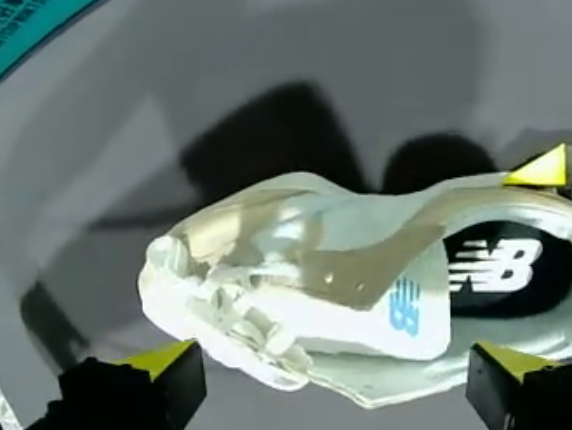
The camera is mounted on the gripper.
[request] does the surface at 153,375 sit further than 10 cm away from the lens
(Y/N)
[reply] N.
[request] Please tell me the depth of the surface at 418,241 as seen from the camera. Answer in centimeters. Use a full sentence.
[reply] Along the camera's viewing axis, the surface at 418,241 is 13.4 cm out.
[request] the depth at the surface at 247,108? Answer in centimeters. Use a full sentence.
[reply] The estimated depth of the surface at 247,108 from the camera is 24.8 cm.
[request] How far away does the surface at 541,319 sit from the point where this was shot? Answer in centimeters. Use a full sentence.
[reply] The surface at 541,319 lies at roughly 14.5 cm from the camera.
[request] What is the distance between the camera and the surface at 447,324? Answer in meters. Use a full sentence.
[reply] Looking through the camera, the surface at 447,324 is about 0.130 m away.
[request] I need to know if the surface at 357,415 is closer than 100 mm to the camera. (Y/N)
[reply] N.
